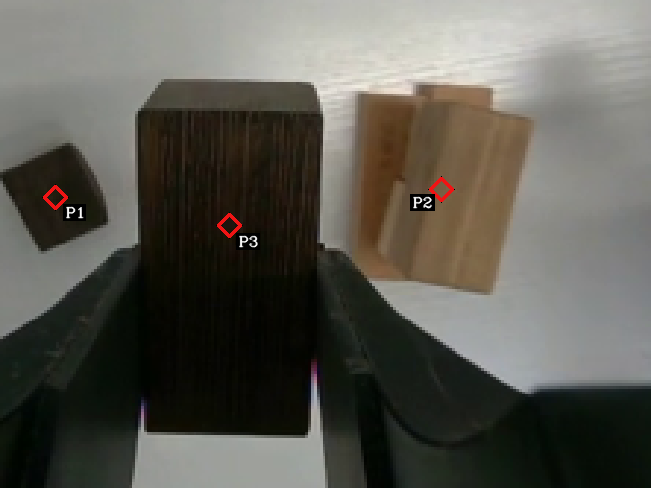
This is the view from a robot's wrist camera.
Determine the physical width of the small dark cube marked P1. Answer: My estimate is 1.3 in.
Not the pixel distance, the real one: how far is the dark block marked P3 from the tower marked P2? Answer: Just about 5.5 in.
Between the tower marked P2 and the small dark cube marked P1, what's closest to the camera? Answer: The tower, I think.
